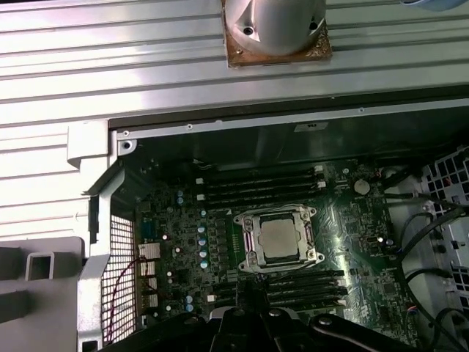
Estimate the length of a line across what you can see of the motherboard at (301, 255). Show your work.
Actual size ≈ 30.1 cm
Endpoints: (140, 266), (397, 250)
Size in the image = √((397 - 140)² + (266 - 250)²) = 257 px
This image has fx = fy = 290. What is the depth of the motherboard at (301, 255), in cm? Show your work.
Distance = focal length × actual size / size in the image = 290 × 30.1 / 257 = 34.0 cm
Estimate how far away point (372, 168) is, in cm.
37.8
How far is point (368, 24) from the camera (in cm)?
44.8
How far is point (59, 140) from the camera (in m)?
0.40
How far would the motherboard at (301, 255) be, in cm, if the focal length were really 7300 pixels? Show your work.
Distance = focal length × actual size / size in the image = 7300 × 30.1 / 257 = 855.0 cm
